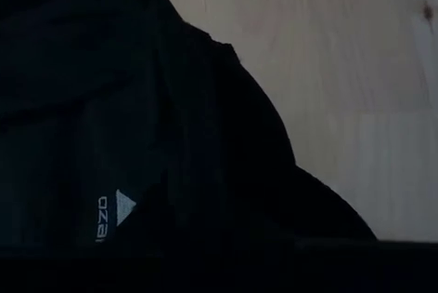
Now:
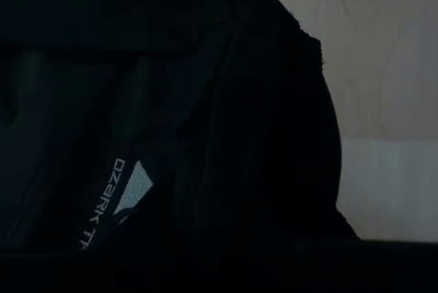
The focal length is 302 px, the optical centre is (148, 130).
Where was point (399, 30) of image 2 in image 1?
[288, 84]
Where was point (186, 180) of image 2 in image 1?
on the gripper
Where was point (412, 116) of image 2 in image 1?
[306, 161]
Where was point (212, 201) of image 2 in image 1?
on the gripper
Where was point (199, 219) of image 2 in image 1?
on the gripper
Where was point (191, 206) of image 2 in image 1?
on the gripper
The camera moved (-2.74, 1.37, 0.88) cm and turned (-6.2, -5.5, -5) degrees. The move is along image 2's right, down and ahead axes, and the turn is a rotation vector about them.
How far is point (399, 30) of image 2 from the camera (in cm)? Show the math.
Same point in image 1: (288, 84)
Lens distortion: small
With the camera's turn undone = (288, 84) rotated by (6.2, 5.5, 5) degrees = (334, 61)
Disparity in x = 334 − 399 = -65 px
Pixels from centre = 334 − 148 = 186 px
Depth = (focal length × move right − pixels from centre × move ahead) / disparity = (302 × (-2.74) − 186 × 0.88) / (-65) = (-827.48 − 163.68) / (-65) = -991.16 / (-65) = 15.2 cm
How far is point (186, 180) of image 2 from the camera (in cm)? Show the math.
Same point in image 1: it moves with the camera, so can't triangulate
Depth ≈ 9.3 cm
